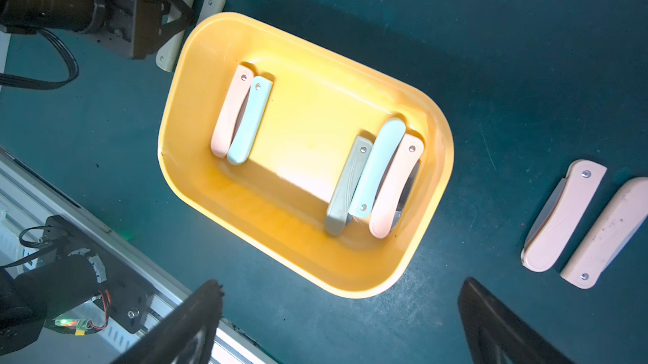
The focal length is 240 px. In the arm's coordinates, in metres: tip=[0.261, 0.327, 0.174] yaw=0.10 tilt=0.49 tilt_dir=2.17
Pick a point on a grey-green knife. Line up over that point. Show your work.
Grey-green knife: at (347, 187)
Where the gripper would land: (369, 207)
Gap right in the image ≈ -0.023 m
Gap up in the image ≈ 0.017 m
Image right, in the arm's axes = (cos(yaw), sin(yaw)) = (cos(0.10), sin(0.10)) = (0.995, 0.100)
Image up, in the arm's axes = (-sin(yaw), cos(yaw)) = (-0.100, 0.995)
Move = gap right * image right + gap up * image up = -0.023 * (0.995, 0.100) + 0.017 * (-0.100, 0.995) = (-0.025, 0.015) m
New position = tip + move = (0.261, 0.327) + (-0.025, 0.015) = (0.236, 0.342) m
Length of the move = sqrt((-0.025)^2 + 0.015^2) = 0.029 m
Lined up already (within 0.02 m)? 0.029 >= 0.02, so no
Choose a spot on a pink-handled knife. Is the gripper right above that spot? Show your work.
Pink-handled knife: at (230, 116)
Where the gripper would land: (369, 207)
Gap right in the image ≈ -0.155 m
Gap up in the image ≈ 0.087 m
Image right, in the arm's axes = (cos(yaw), sin(yaw)) = (cos(0.10), sin(0.10)) = (0.995, 0.100)
Image up, in the arm's axes = (-sin(yaw), cos(yaw)) = (-0.100, 0.995)
Move = gap right * image right + gap up * image up = -0.155 * (0.995, 0.100) + 0.087 * (-0.100, 0.995) = (-0.163, 0.071) m
New position = tip + move = (0.261, 0.327) + (-0.163, 0.071) = (0.098, 0.398) m
Length of the move = sqrt((-0.163)^2 + 0.071^2) = 0.178 m
Lined up (within 0.02 m)? 0.178 >= 0.02, so no
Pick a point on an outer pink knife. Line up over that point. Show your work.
Outer pink knife: at (562, 219)
Where the gripper would land: (369, 207)
Gap right in the image ≈ 0.163 m
Gap up in the image ≈ 0.000 m
Image right, in the arm's axes = (cos(yaw), sin(yaw)) = (cos(0.10), sin(0.10)) = (0.995, 0.100)
Image up, in the arm's axes = (-sin(yaw), cos(yaw)) = (-0.100, 0.995)
Move = gap right * image right + gap up * image up = 0.163 * (0.995, 0.100) + 0.000 * (-0.100, 0.995) = (0.162, 0.016) m
New position = tip + move = (0.261, 0.327) + (0.162, 0.016) = (0.423, 0.343) m
Length of the move = sqrt(0.162^2 + 0.016^2) = 0.163 m
Lined up already (within 0.02 m)? 0.163 >= 0.02, so no
